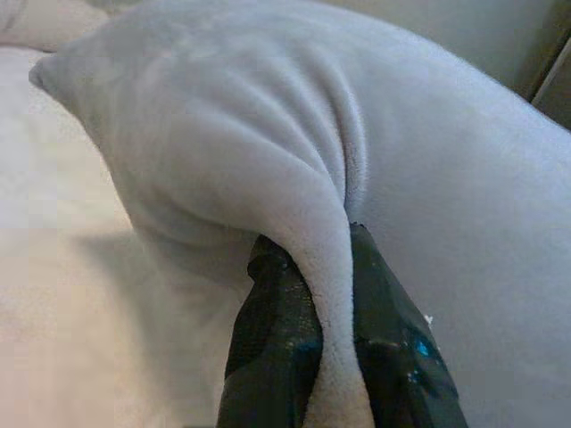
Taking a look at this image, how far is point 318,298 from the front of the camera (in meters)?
0.063

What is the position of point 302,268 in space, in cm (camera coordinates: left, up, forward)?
(-0.2, -1.0, 6.6)

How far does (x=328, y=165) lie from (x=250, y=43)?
5.5cm

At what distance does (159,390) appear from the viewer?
0.884ft

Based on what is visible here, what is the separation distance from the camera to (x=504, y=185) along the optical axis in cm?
10.1

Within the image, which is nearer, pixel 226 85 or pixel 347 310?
pixel 347 310

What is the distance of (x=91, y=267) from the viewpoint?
35.8 cm

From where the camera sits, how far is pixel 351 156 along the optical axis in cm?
10.0

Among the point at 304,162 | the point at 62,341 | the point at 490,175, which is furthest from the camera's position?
the point at 62,341

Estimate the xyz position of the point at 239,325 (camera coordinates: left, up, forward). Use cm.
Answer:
(0.8, -1.9, 6.3)

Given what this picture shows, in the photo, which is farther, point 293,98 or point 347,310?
point 293,98

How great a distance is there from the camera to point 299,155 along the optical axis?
0.280ft

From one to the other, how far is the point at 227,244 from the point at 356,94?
5.8cm

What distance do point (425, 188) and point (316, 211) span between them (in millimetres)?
47

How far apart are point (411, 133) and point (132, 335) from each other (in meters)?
0.285

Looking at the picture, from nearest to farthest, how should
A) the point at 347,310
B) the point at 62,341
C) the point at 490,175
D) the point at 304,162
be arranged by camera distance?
the point at 347,310, the point at 304,162, the point at 490,175, the point at 62,341

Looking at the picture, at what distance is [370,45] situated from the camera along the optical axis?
12.3 centimetres

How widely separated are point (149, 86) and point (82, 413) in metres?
0.243

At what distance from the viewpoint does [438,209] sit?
0.330ft

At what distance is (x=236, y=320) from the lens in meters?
0.064

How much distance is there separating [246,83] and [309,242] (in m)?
0.054

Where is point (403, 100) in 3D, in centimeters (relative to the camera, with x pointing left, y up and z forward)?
(-3.6, 3.6, 11.2)

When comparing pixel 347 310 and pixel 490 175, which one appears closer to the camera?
pixel 347 310
